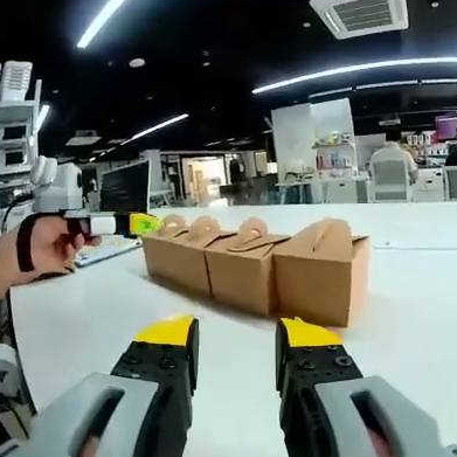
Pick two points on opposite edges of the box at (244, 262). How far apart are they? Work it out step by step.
Real size ≈ 12.3 cm
Opposite edges: (238, 308), (250, 219)
Apparent size = sqrt((250 - 238)^2 + (308 - 219)^2) = 90 px
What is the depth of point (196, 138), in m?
5.067
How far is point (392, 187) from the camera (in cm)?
230.7
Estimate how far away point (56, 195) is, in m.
0.250
